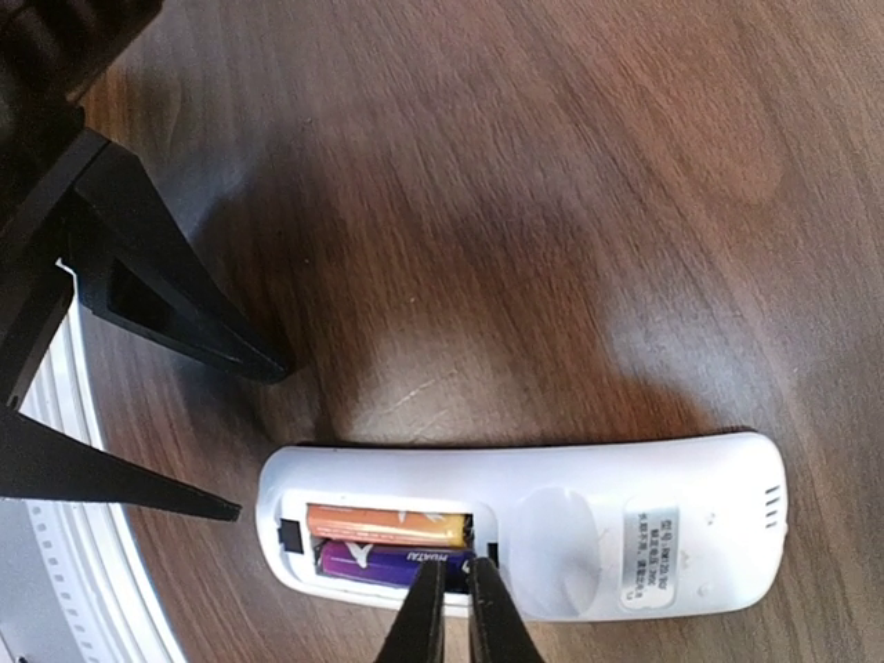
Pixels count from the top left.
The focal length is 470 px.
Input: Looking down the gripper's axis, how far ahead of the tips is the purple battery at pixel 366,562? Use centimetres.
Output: 1.2 cm
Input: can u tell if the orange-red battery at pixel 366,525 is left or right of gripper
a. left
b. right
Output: a
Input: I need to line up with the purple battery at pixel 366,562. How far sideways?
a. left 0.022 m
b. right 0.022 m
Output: a
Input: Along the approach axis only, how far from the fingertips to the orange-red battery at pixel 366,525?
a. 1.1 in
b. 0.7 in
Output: b
